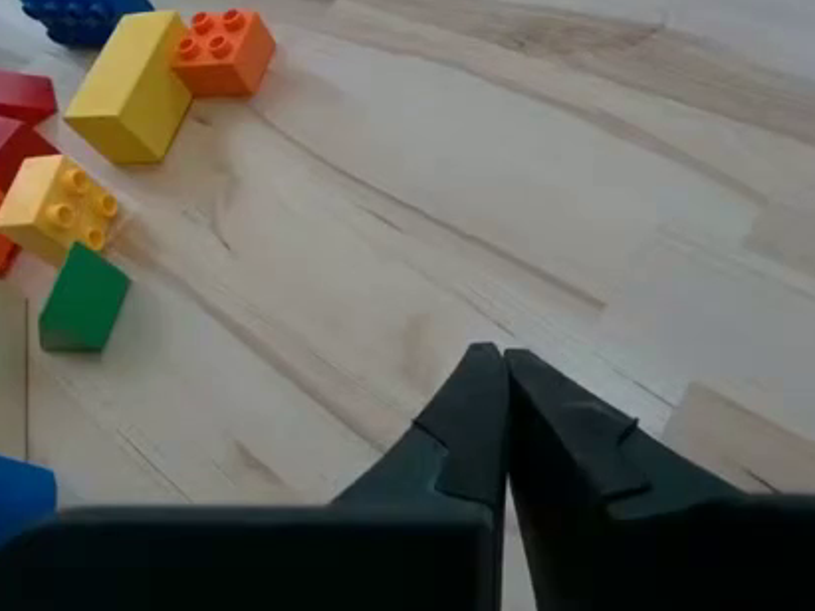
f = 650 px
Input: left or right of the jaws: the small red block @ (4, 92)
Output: left
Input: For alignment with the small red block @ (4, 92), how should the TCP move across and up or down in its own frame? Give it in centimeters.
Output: left 22.5 cm, up 2.5 cm
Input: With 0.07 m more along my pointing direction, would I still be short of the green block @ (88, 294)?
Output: yes
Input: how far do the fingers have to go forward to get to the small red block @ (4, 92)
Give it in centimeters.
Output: 22.3 cm
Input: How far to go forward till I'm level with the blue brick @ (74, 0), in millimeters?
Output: 233 mm
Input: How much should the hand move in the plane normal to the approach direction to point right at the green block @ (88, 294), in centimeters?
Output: left 13.8 cm, down 3.5 cm
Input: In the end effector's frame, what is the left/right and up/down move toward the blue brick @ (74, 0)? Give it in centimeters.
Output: left 18.8 cm, up 6.6 cm
